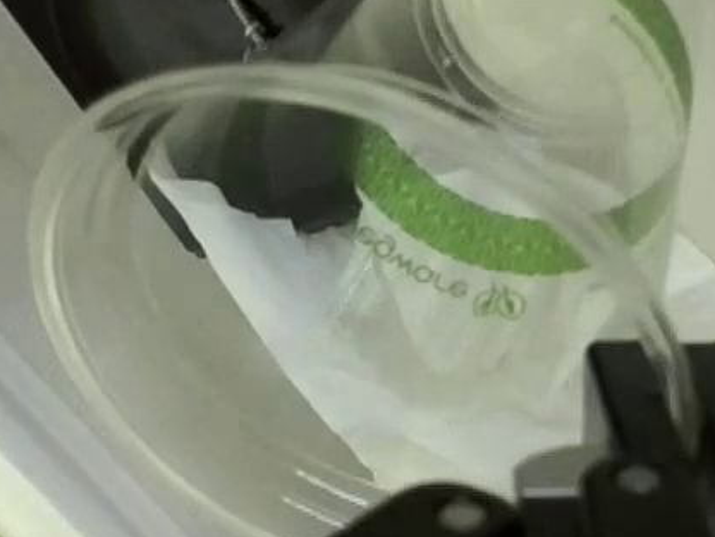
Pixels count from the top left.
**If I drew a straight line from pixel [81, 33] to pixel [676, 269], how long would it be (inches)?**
6

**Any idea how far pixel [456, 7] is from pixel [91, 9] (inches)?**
6

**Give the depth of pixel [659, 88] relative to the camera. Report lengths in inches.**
7

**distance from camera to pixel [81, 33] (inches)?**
13

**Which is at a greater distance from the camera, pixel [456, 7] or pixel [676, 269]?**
pixel [676, 269]

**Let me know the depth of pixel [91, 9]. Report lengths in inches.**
13

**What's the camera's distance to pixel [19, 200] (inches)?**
16

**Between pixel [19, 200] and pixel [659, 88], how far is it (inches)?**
10

